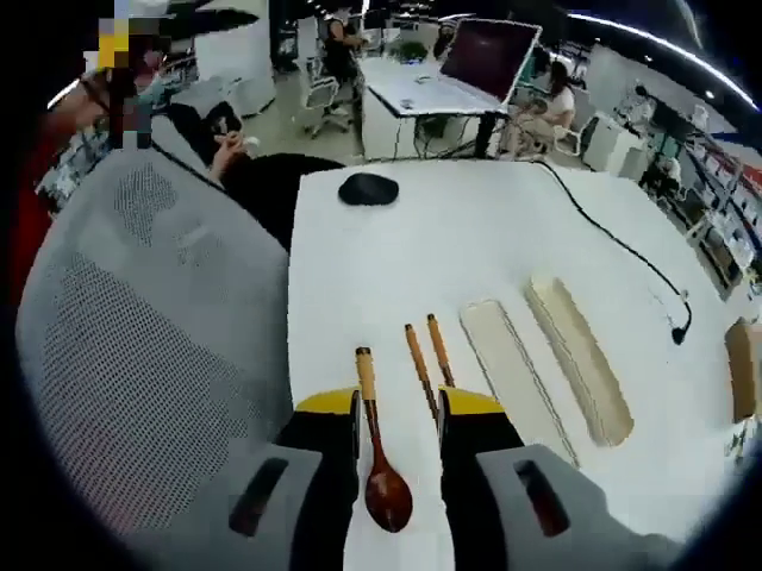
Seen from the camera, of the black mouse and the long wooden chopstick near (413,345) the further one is the black mouse.
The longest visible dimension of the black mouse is 9.7 centimeters.
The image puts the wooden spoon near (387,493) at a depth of 15.4 centimeters.
